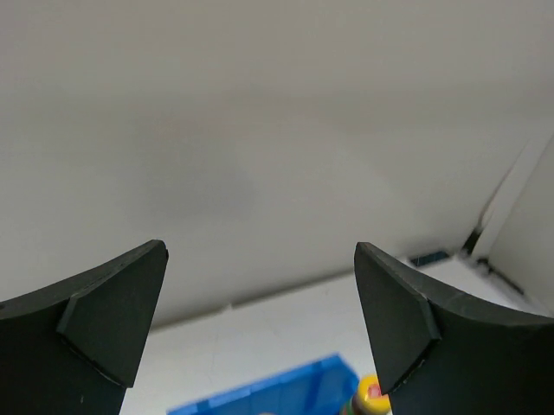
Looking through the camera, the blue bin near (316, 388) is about 17 in away.
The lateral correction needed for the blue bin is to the right.
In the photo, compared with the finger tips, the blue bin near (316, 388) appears lower.
